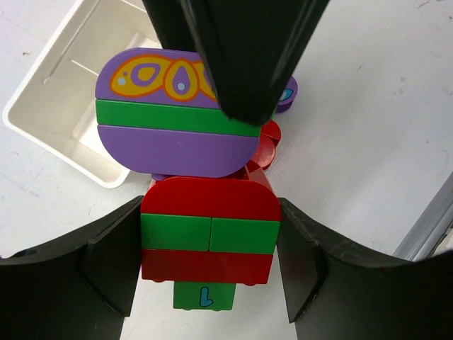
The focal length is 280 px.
To get to the green brick at pixel (x=164, y=231), must the white tray at pixel (x=49, y=110) move right or left in the picture? Answer: right
depth relative to the camera, the white tray at pixel (x=49, y=110) vs the green brick at pixel (x=164, y=231): farther or closer? Answer: farther
To bring the white tray at pixel (x=49, y=110) to the green lego at pixel (x=191, y=295), should the robot move it toward the left or the right side of the image? Answer: right
To get the green brick at pixel (x=164, y=231) to the green lego at pixel (x=191, y=295), which way does it have to go in the frame: down or up? Answer: down
To end up at the green lego at pixel (x=191, y=295), does the white tray at pixel (x=49, y=110) have to move farther from the camera or closer to it? Answer: closer
In the photo, compared with the green brick at pixel (x=164, y=231), is the white tray at pixel (x=49, y=110) down or up? Answer: up
